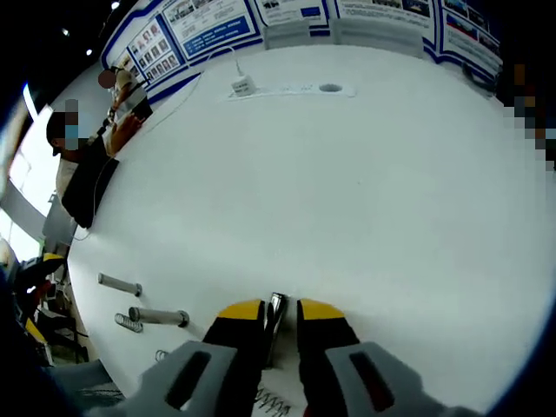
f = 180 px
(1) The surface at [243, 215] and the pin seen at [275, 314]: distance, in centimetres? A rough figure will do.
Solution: Around 10 centimetres.
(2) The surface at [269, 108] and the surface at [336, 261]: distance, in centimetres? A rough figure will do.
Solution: Around 25 centimetres.
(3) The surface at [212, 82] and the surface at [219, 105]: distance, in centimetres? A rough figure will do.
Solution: Around 28 centimetres.
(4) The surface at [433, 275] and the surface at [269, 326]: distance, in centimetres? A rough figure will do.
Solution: Around 13 centimetres.
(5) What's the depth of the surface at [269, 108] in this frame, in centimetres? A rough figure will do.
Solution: It's roughly 26 centimetres from the lens.
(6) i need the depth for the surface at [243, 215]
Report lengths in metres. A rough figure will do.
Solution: 0.17 metres or so.
